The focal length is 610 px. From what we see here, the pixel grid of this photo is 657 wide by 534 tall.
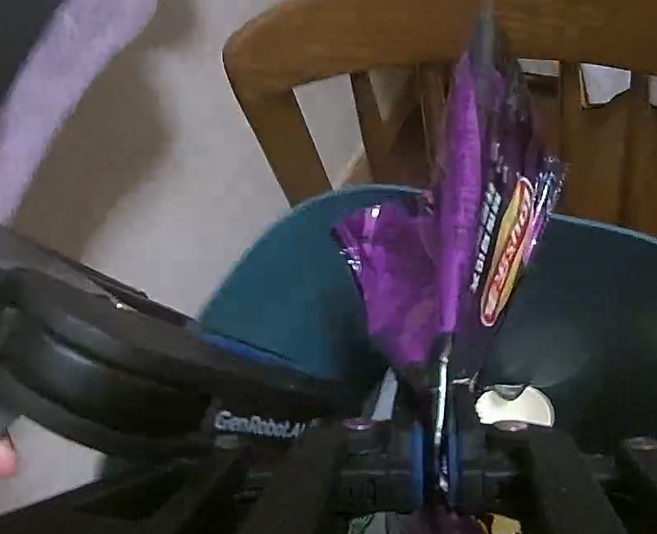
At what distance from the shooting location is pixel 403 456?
0.10m

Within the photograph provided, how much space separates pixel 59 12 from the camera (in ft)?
1.65

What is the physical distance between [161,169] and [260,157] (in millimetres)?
244

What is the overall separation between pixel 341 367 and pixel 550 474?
0.29 meters

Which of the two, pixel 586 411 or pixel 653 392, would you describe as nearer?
pixel 653 392

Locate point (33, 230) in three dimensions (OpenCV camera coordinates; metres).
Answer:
(-0.374, -0.043, 0.706)

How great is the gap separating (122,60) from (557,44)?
1.986 ft

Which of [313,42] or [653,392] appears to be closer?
[653,392]

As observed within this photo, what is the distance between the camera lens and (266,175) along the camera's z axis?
1.12m

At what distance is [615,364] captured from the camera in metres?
0.29

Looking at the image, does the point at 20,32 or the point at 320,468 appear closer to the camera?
the point at 320,468

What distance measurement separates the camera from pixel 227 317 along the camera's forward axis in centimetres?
28.6

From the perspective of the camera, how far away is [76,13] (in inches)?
20.19

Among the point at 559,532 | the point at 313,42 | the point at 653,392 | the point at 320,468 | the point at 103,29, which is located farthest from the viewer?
the point at 103,29

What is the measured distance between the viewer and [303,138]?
492 millimetres

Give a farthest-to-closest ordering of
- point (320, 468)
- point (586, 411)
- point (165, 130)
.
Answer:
point (165, 130)
point (586, 411)
point (320, 468)

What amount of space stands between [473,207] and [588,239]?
0.15 m

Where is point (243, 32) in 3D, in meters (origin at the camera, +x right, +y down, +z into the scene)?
(-0.068, -0.172, 0.429)

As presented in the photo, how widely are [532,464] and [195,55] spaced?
2.985ft

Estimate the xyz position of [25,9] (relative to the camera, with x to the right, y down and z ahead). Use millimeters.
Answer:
(-290, -230, 480)

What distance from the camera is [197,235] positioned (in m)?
0.98

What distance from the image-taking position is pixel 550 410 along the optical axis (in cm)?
34.4

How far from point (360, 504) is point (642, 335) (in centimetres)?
21.7
